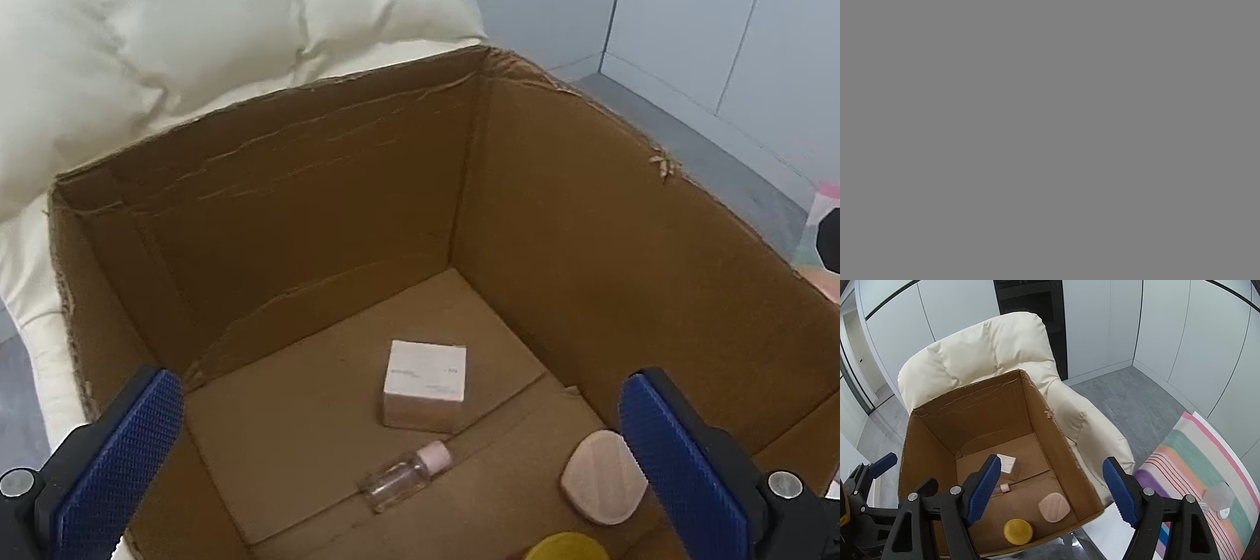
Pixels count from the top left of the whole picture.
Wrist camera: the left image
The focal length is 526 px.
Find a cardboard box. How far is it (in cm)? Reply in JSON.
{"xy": [616, 199], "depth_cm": 28.2}
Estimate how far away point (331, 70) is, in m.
0.482
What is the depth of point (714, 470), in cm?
6.6
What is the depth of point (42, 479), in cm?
6.1
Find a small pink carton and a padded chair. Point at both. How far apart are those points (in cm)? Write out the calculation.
Small pink carton: at (427, 384), depth ≈ 32.5 cm
Padded chair: at (199, 21), depth ≈ 38.3 cm
Difference in the image plane ≈ 32.2 cm
Depth difference = 38.3 - 32.5 = 5.8 cm
Total distance = sqrt(difference in the image plane^2 + depth difference^2) = sqrt(32.2^2 + 5.8^2) = 32.7 cm
